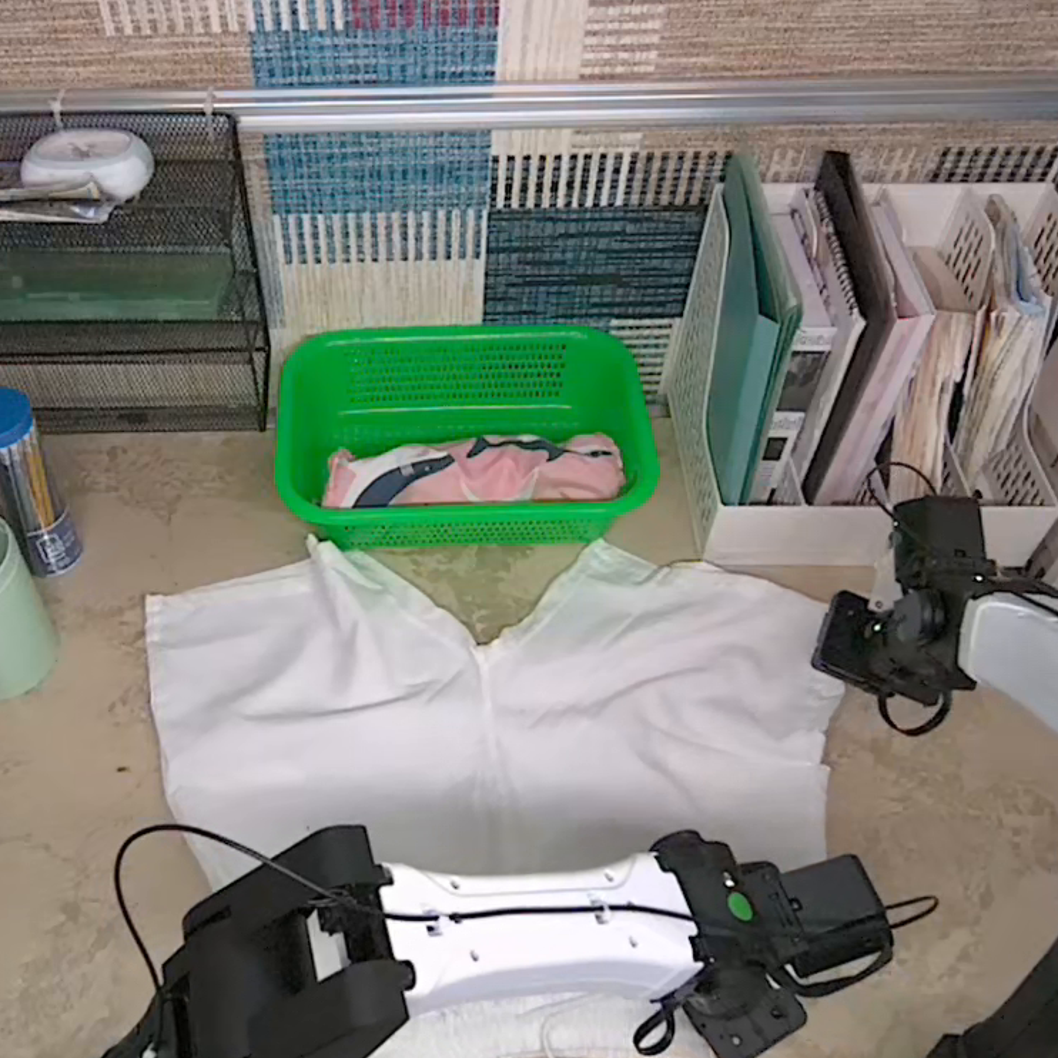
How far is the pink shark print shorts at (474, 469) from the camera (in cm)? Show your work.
True size ~ 29.5 cm
Edge pixels: (326, 476), (622, 462)
Size in pixels = sqrt((622 - 326)**2 + (476 - 462)**2) = 296 px
Focal length ~ 1080 px
Distance = focal length * true size / size in pixels = 1080 * 29.5 / 296 = 107.6 cm
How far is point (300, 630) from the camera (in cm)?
104.4
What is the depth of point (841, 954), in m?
0.634
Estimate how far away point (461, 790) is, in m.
0.931
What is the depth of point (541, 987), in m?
0.510
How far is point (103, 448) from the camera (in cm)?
120.7
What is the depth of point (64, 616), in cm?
105.9
